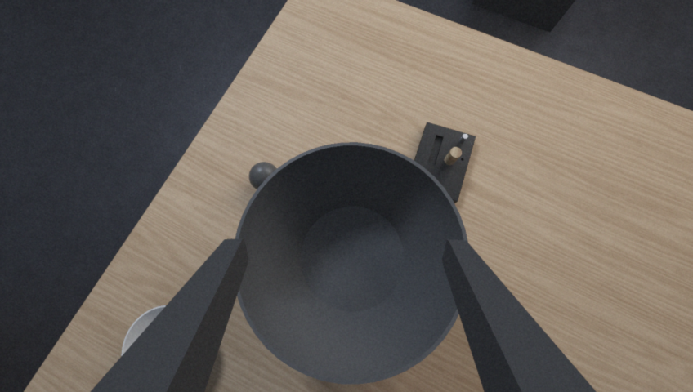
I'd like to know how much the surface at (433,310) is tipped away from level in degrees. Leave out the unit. 71
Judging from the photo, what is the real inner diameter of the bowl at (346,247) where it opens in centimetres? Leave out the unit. 23.5
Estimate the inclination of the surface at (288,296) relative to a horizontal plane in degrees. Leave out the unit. 61
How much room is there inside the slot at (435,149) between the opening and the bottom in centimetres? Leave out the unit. 0.6
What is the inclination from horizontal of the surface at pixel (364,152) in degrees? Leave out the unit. 82
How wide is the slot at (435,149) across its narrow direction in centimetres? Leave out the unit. 1.1
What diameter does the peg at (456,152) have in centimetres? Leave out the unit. 1.5
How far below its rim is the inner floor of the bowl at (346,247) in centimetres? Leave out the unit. 11.0
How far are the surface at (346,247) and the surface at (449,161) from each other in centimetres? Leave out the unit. 18.7
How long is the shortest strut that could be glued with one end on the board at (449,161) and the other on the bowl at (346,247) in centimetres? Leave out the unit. 3.7
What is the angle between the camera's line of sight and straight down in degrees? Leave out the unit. 14
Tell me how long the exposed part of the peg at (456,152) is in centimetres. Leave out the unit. 3.0
